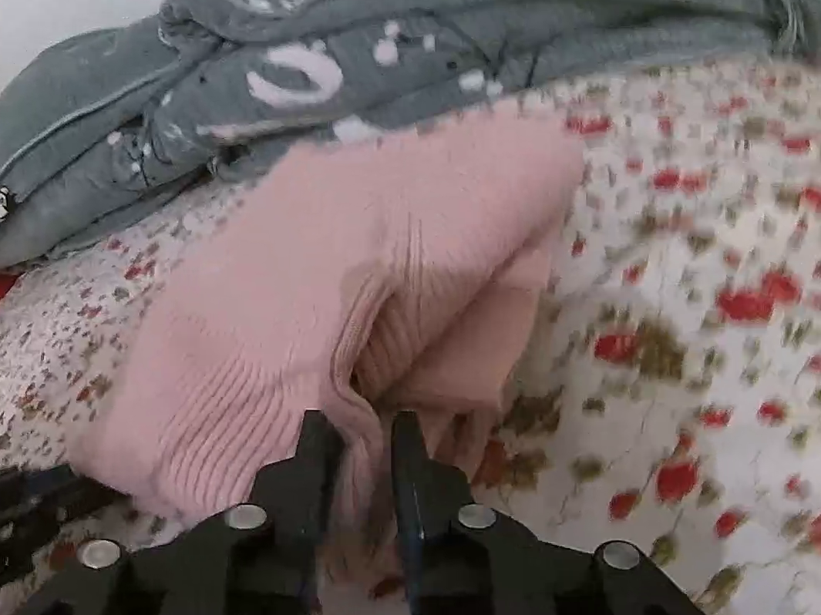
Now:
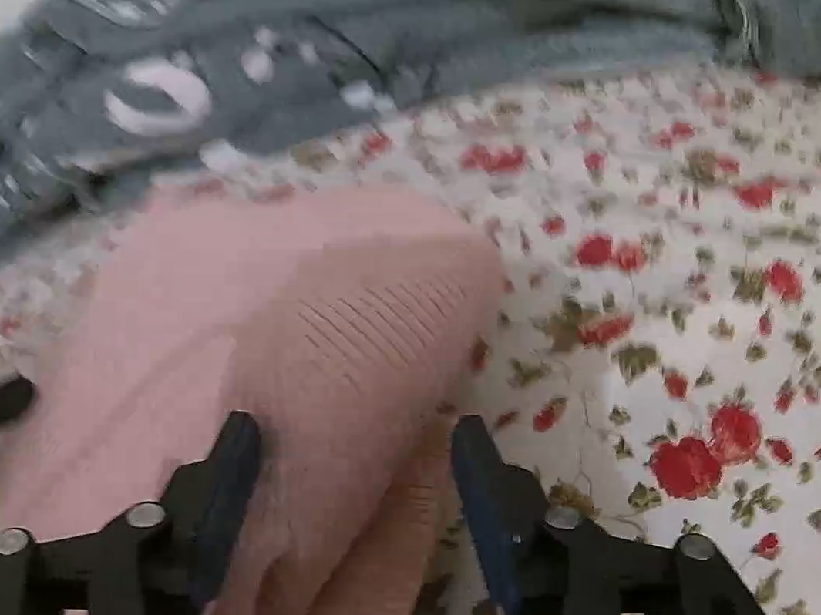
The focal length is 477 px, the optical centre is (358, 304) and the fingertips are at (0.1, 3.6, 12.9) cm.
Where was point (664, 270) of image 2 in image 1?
[720, 189]
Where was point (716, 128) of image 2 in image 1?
[767, 100]
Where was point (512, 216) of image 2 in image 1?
[601, 161]
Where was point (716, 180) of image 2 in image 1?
[765, 135]
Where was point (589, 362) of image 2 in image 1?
[663, 241]
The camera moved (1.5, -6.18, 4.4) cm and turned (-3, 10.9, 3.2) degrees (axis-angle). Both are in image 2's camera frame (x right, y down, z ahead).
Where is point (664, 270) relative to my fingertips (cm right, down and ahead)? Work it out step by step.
In image 1: (720, 189)
Lens distortion: too large to triangulate
Depth ≈ 16.0 cm
Right of the camera ≈ 12.2 cm
Down from the camera ≈ -1.3 cm
Offset = (right, down, depth) - fingertips = (12.2, -1.3, 16.0) - (0.1, 3.6, 12.9) = (12.1, -4.9, 3.1) cm
Between the fingers? no
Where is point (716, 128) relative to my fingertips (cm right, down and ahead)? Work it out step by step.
In image 1: (767, 100)
Lens distortion: too large to triangulate
Depth ≈ 21.0 cm
Right of the camera ≈ 21.5 cm
Down from the camera ≈ -10.6 cm
Offset = (right, down, depth) - fingertips = (21.5, -10.6, 21.0) - (0.1, 3.6, 12.9) = (21.4, -14.2, 8.1) cm
Between the fingers? no
